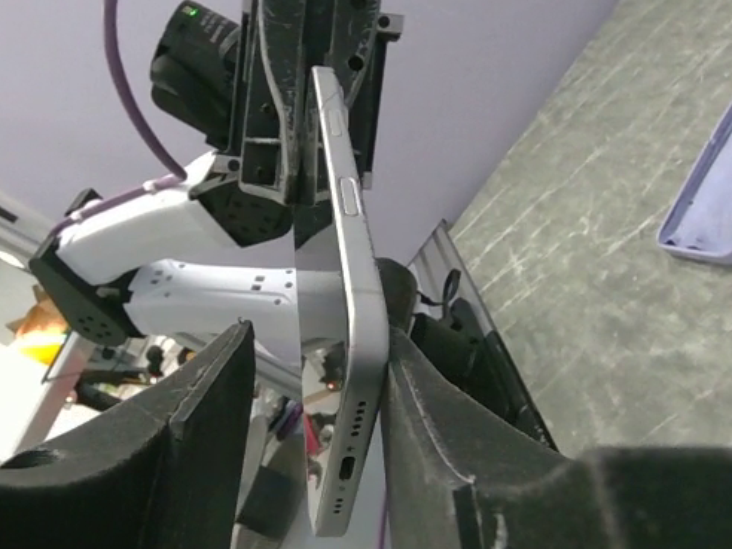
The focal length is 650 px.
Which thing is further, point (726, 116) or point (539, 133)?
point (539, 133)

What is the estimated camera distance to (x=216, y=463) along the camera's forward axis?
3.81 inches

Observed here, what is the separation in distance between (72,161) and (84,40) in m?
0.155

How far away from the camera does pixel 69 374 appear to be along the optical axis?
1.000 meters

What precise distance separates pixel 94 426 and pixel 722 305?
0.389 metres

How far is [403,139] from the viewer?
799 mm

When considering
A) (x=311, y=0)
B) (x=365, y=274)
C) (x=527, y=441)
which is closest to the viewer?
(x=527, y=441)

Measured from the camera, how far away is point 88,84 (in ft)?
2.544

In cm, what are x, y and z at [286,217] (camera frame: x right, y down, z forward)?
(-5.4, -3.8, 43.5)

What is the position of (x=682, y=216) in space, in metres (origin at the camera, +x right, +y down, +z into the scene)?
(0.217, -0.040, 0.451)

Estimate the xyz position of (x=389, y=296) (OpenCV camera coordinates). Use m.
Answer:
(0.018, 0.018, 0.537)

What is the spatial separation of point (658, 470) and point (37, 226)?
930 millimetres

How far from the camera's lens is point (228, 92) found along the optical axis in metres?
0.374

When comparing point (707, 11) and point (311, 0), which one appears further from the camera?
point (707, 11)

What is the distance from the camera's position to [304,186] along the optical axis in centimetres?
23.1

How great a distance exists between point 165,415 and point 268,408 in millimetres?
949

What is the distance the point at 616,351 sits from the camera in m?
0.446

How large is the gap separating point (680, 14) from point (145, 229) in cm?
51.5

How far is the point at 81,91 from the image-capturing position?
0.779 meters

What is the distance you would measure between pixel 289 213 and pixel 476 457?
366 mm

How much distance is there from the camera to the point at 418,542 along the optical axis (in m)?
0.063

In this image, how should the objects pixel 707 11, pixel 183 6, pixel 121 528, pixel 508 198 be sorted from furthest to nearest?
pixel 508 198
pixel 707 11
pixel 183 6
pixel 121 528

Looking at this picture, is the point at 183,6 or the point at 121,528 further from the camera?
the point at 183,6
